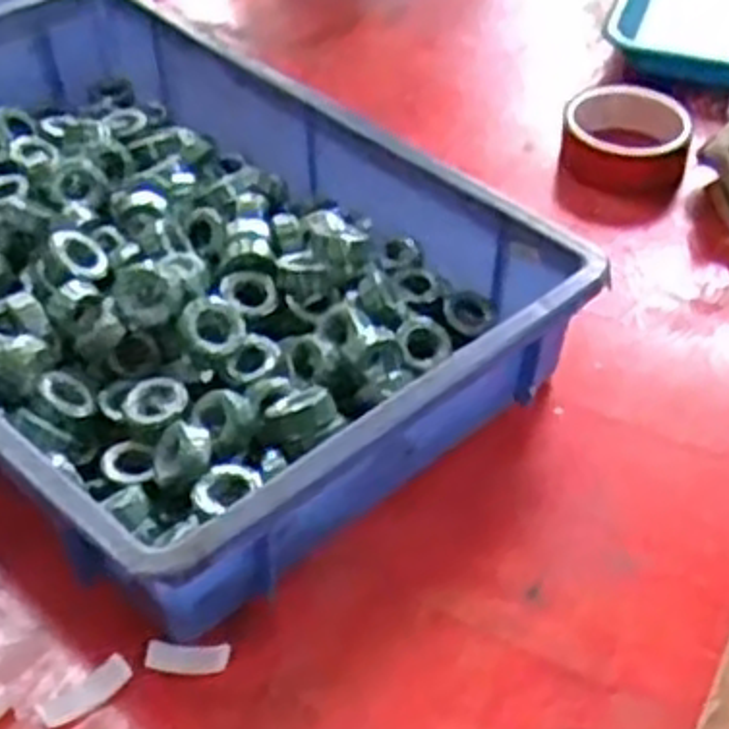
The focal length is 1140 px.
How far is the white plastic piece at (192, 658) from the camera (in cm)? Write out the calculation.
Opposite edges: (144, 657), (229, 660)
Real span ≈ 3.6 cm
Span in the image = √((229 - 144)² + (660 - 657)²) = 85 px
Distance = focal length · real span / span in the image = 1140 · 3.6 / 85 = 48.3 cm
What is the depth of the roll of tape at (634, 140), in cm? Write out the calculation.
Opposite edges: (560, 140), (691, 140)
Real span ≈ 8.8 cm
Span in the image = 691 - 560 = 131 px
Distance = focal length · real span / span in the image = 1140 · 8.8 / 131 = 76.6 cm
